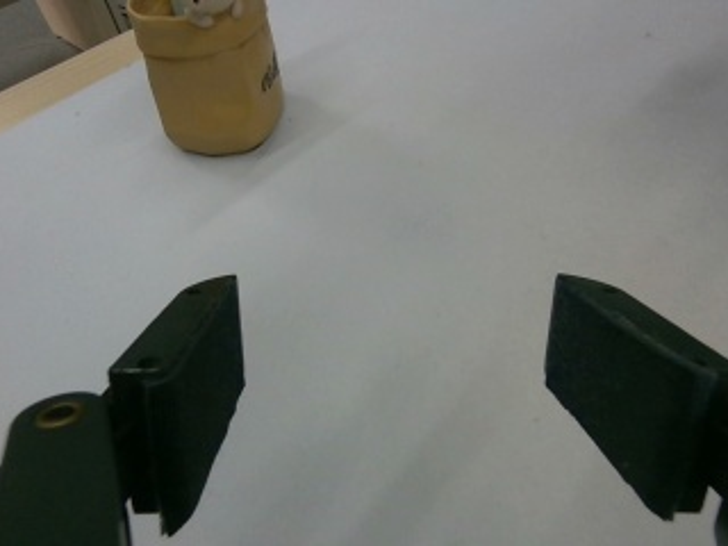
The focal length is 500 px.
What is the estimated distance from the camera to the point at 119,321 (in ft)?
0.737

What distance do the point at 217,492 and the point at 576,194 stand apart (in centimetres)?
22.1

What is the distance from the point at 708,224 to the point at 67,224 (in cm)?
33.2

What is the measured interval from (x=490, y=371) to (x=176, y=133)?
214 mm

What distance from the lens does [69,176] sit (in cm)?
28.9

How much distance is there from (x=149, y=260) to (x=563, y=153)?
232 mm

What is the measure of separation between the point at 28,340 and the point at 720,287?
31.2 cm

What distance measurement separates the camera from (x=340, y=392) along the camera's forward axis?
19.9 cm

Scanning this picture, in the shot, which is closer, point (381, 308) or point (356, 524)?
point (356, 524)

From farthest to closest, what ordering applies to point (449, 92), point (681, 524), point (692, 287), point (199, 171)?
point (449, 92)
point (199, 171)
point (692, 287)
point (681, 524)

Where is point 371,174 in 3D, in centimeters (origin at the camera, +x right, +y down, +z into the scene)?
(0.4, -5.6, 27.9)

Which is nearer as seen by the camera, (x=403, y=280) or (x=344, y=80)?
(x=403, y=280)

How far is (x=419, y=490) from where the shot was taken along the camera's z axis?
0.575 feet

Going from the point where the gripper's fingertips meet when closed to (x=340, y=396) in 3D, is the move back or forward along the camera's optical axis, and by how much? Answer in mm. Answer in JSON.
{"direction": "forward", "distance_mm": 84}

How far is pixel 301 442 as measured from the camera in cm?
18.8

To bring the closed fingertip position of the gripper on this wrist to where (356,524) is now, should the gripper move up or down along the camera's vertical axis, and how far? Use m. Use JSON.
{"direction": "down", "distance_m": 0.079}

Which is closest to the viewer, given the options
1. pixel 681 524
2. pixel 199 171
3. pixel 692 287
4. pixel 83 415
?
pixel 83 415

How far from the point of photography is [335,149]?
0.967ft

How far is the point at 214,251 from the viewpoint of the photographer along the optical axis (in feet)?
0.815

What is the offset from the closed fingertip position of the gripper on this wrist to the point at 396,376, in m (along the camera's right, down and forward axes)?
(0.006, 0.035, 0.089)

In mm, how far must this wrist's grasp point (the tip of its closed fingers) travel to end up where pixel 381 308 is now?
110

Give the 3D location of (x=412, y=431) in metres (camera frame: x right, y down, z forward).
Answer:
(0.018, 0.060, 0.188)

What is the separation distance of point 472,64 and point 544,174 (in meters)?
0.117

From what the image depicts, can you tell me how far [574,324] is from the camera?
9.2cm

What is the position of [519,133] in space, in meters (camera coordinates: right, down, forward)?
(0.092, -0.083, 0.295)

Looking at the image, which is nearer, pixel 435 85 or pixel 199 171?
pixel 199 171

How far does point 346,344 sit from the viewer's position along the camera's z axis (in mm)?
213
